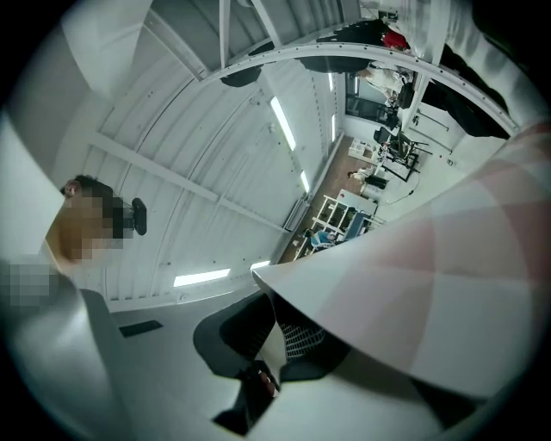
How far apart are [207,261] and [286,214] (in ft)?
9.52

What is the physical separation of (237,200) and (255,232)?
3.972 feet

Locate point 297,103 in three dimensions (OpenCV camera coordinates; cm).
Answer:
(46.5, -261.3, 227.3)

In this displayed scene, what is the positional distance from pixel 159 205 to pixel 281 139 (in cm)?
249.4

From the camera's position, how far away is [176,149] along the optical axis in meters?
1.15

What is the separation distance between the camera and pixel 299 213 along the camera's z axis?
15.279 feet

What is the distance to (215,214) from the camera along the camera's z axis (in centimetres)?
204.4

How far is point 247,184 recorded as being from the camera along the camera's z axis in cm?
237.3

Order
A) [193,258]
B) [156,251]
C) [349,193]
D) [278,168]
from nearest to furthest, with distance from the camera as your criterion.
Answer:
[156,251], [193,258], [278,168], [349,193]

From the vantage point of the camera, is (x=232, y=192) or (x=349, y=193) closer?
(x=232, y=192)

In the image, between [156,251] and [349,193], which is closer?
[156,251]

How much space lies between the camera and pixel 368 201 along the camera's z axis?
3733 mm

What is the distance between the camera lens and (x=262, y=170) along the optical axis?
2.52 metres

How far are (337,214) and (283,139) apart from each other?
2.90m

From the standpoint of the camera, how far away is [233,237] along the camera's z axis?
105.78 inches

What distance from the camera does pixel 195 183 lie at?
1.55 meters

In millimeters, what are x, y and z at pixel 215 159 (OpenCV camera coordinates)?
(-849, -873, 1626)
